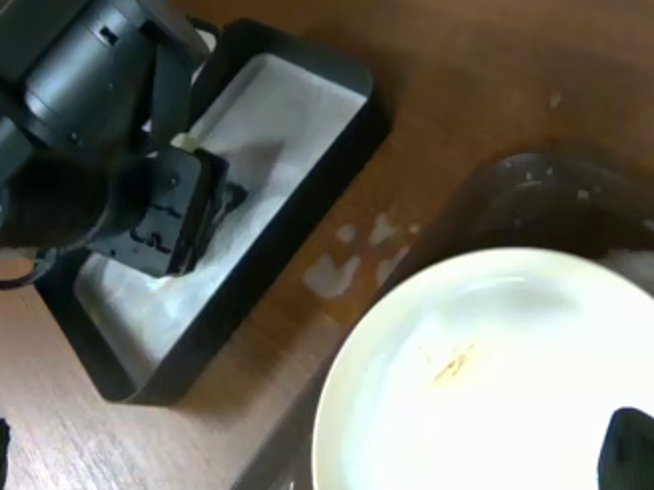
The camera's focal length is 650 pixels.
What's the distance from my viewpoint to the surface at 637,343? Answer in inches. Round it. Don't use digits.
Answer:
twelve inches
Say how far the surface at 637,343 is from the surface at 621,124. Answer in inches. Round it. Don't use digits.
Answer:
five inches
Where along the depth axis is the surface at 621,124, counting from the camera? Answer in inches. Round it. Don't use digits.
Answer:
fourteen inches
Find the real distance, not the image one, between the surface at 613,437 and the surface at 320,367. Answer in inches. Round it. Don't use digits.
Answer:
twelve inches
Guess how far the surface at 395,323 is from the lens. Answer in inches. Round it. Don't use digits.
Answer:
fourteen inches
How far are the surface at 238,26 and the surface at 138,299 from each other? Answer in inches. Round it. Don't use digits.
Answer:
nine inches
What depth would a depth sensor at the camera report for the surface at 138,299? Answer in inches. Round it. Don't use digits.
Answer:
nineteen inches
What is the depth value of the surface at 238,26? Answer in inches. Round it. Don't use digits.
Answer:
twenty inches
